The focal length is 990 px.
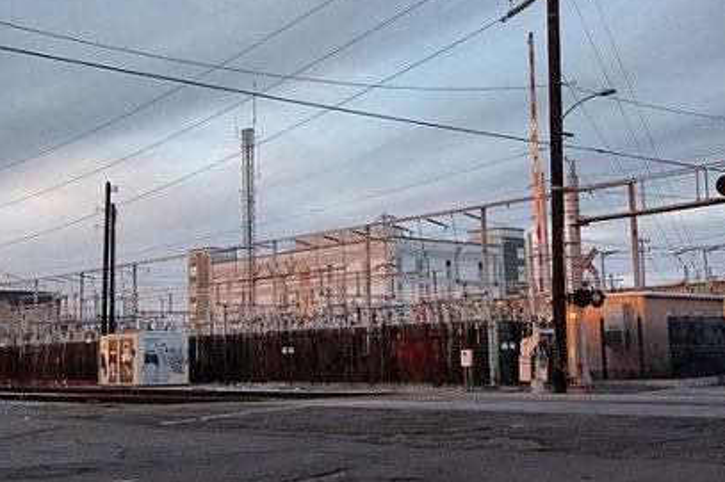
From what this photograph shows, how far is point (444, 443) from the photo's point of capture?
1456 centimetres

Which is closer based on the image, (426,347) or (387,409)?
(387,409)

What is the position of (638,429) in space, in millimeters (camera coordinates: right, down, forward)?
(3982, 2737, 14963)

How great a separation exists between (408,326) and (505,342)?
4585 millimetres

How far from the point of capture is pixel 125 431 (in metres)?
18.8

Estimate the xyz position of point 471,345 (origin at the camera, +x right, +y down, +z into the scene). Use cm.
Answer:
(374, 366, 3524)

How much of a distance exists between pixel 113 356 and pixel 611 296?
24.0 meters

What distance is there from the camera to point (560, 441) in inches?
546

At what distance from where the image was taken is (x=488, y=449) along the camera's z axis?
44.8 feet

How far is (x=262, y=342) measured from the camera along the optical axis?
4607cm

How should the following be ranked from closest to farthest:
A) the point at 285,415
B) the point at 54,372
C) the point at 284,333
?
1. the point at 285,415
2. the point at 284,333
3. the point at 54,372

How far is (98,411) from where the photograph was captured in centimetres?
2467

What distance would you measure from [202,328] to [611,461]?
40455 mm

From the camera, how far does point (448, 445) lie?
1435 centimetres

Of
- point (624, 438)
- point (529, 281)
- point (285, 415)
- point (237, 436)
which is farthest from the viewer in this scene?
point (529, 281)

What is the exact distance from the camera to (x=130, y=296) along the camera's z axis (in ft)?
187

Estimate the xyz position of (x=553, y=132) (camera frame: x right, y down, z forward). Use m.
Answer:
(5.45, -3.13, 29.12)

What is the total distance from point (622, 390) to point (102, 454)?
20.5 metres

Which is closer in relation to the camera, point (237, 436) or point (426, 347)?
point (237, 436)

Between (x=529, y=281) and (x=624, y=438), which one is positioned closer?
(x=624, y=438)

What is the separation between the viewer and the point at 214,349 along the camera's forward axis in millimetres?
49140

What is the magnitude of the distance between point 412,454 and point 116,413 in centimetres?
1221

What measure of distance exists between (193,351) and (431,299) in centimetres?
1515
